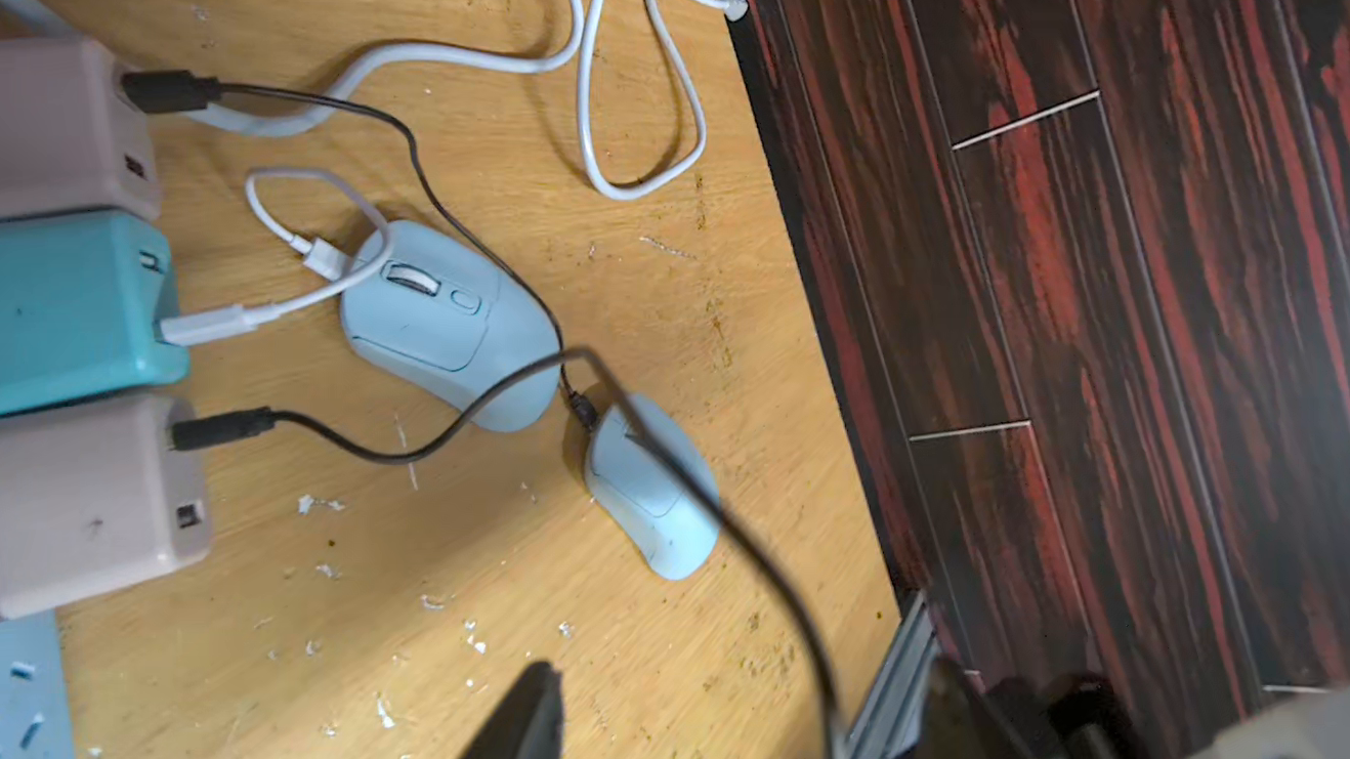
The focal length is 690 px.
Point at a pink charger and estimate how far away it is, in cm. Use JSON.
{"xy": [59, 507], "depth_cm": 14.8}
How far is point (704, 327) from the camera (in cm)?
48.2
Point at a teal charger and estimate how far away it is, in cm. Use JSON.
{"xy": [29, 318], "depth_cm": 15.3}
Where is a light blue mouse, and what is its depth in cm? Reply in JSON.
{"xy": [446, 328], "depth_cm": 27.8}
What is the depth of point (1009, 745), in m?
0.077
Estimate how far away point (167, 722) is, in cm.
20.7
